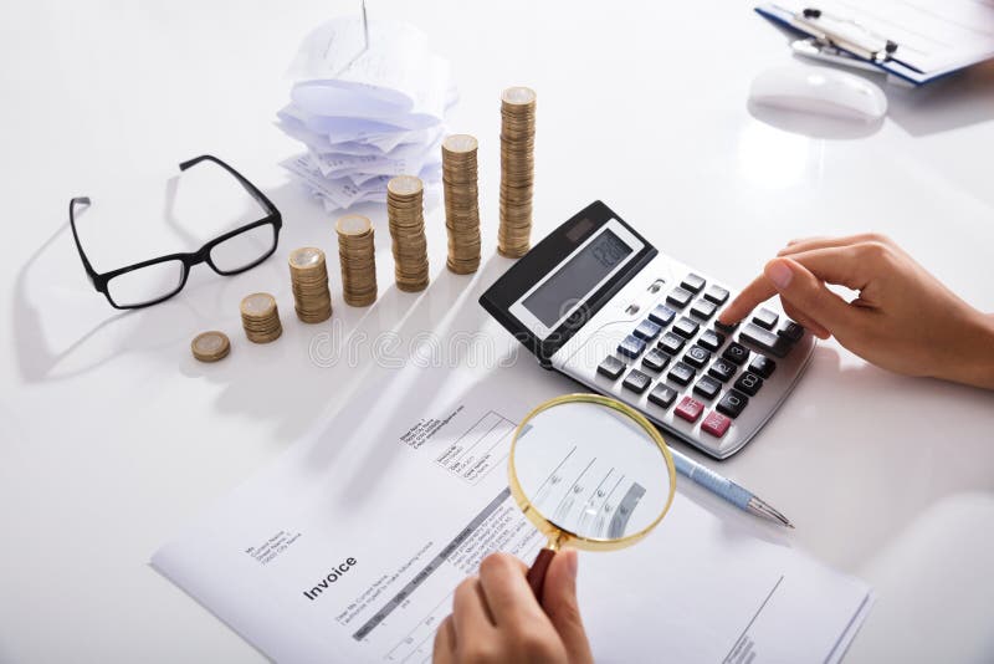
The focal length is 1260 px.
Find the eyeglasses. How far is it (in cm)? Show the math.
Location: (179, 266)
Edges: (95, 284), (281, 221)
Size in pixels = √((281 - 95)² + (284 - 221)²) = 196 px
True size ≈ 13.0 cm
Depth = focal length · true size / size in pixels = 1260 · 13.0 / 196 = 83.6 cm
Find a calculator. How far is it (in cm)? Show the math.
Location: (649, 331)
Edges: (515, 264), (783, 401)
Size in pixels = √((783 - 515)² + (401 - 264)²) = 301 px
True size ≈ 18.2 cm
Depth = focal length · true size / size in pixels = 1260 · 18.2 / 301 = 76.2 cm
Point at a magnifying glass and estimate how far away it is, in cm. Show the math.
Location: (589, 476)
Edges: (534, 591), (624, 404)
Size in pixels = √((624 - 534)² + (591 - 404)²) = 208 px
True size ≈ 10.4 cm
Depth = focal length · true size / size in pixels = 1260 · 10.4 / 208 = 63.0 cm
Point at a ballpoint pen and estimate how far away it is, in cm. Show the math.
Location: (726, 489)
Edges: (670, 451), (793, 526)
Size in pixels = √((793 - 670)² + (526 - 451)²) = 144 px
True size ≈ 7.9 cm
Depth = focal length · true size / size in pixels = 1260 · 7.9 / 144 = 69.1 cm
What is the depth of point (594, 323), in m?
0.770
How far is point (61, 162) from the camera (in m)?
0.932
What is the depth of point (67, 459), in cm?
72.0
